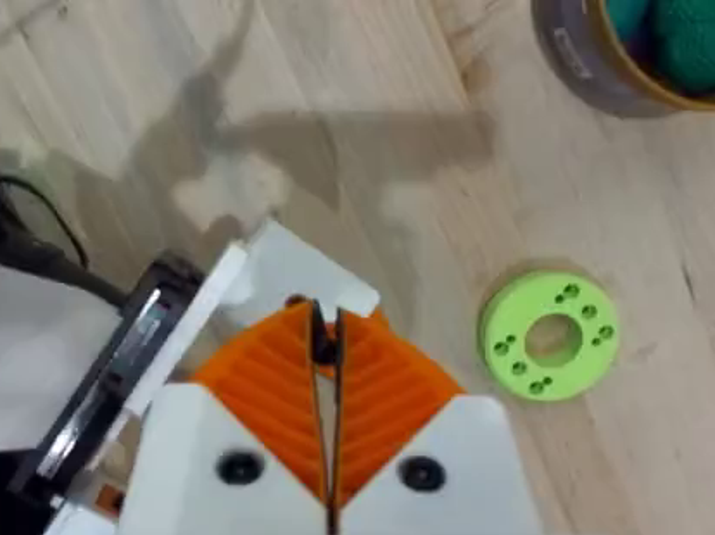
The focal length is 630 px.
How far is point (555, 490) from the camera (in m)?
0.459
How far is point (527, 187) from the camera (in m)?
0.403
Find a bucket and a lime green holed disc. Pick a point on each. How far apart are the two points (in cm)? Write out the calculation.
Bucket: pixel (594, 66), depth: about 32.8 cm
Lime green holed disc: pixel (541, 371), depth: about 41.5 cm
Difference in the image plane: about 16.9 cm
Depth difference = 41.5 - 32.8 = 8.7 cm
Total distance = sqrt(difference in the image plane^2 + depth difference^2) = sqrt(16.9^2 + 8.7^2) = 19.0 cm
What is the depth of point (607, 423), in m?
0.446
